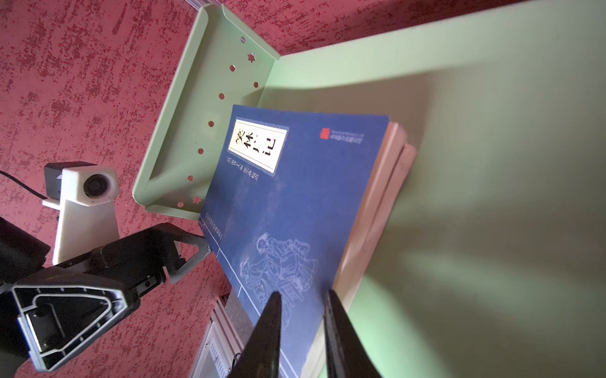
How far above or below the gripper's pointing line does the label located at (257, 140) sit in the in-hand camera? Approximately 40 millimetres up.
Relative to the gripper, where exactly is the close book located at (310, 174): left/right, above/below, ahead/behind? Go 5 millimetres right, 40 millimetres up and 47 millimetres forward.
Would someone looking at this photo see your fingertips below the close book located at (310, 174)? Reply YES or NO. YES.
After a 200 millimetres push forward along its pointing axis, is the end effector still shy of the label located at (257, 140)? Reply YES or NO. NO.
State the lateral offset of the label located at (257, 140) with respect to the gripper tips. Approximately 36 millimetres left.
